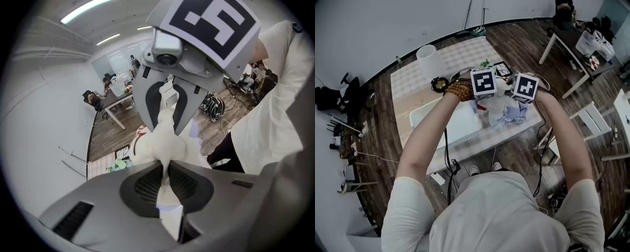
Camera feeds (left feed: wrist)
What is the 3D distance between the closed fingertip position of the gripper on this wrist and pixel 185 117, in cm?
7.3

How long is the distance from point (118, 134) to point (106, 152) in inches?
19.59

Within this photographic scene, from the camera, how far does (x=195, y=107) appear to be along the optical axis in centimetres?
11.6

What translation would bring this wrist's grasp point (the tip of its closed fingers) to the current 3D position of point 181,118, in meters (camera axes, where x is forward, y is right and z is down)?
(0.014, 0.024, -0.063)

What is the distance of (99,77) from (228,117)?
6.231 meters

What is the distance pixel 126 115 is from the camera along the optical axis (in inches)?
78.44

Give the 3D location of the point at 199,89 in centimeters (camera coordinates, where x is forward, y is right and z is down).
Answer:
(10.9, 5.9, -5.8)

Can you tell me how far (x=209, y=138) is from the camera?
1165mm

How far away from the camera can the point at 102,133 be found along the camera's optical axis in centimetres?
178.4

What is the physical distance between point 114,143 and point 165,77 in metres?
1.882

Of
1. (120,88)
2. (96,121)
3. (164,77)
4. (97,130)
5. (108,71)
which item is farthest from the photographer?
(108,71)

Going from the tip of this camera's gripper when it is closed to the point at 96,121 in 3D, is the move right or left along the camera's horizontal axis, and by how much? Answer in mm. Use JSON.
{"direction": "left", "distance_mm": 2522}

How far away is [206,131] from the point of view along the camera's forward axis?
1.246 meters

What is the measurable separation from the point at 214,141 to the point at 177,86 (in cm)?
135.7

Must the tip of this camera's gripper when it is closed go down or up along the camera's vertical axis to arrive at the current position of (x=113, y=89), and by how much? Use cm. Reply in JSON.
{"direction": "up", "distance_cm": 68.2}

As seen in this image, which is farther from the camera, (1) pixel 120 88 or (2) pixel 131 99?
(2) pixel 131 99

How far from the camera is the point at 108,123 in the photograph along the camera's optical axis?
197.8cm

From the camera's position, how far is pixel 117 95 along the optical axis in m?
1.217

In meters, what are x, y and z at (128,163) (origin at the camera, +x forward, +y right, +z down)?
(0.332, -0.176, 0.200)

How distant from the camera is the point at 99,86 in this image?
316.1cm

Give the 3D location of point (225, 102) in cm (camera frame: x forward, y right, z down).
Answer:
(155.2, 161.1, -58.4)

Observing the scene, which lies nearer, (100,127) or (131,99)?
(100,127)

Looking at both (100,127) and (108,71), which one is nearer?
(100,127)

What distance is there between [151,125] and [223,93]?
8.601 feet

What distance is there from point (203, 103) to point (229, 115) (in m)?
0.690

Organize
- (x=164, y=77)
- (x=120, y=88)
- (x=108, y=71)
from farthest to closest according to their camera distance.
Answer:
(x=108, y=71) → (x=120, y=88) → (x=164, y=77)

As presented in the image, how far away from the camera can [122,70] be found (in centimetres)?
366.1
